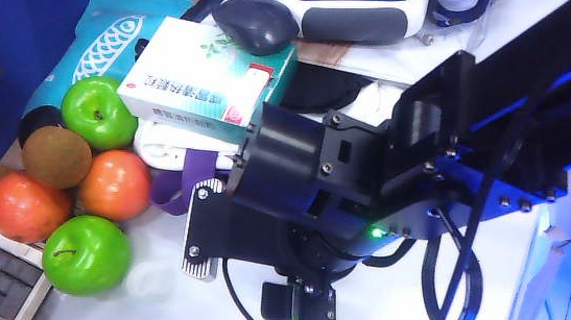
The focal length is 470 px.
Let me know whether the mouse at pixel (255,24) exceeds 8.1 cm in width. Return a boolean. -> False
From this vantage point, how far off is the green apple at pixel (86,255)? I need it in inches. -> 17.9 in.
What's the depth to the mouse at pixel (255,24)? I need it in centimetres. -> 43.9 cm.
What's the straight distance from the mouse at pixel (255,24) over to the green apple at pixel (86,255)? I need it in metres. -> 0.271 m.
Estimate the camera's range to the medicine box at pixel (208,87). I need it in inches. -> 17.6 in.
